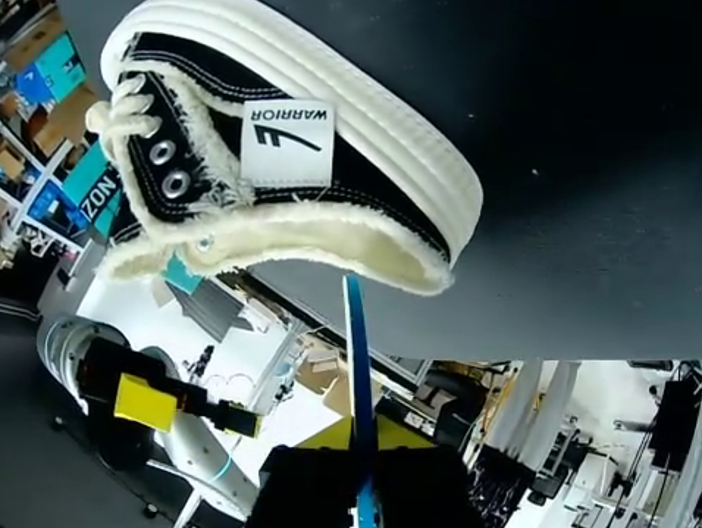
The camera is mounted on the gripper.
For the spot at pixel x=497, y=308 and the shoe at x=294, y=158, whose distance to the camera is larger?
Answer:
spot at pixel x=497, y=308
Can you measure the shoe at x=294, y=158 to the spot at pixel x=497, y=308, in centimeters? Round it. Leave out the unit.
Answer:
19
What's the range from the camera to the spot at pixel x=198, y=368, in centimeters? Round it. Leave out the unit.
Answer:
164
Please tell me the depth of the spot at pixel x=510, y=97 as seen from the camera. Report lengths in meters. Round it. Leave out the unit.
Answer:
0.09
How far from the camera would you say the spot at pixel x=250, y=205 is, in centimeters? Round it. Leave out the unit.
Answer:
10
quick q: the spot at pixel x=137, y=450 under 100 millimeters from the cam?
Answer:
No.
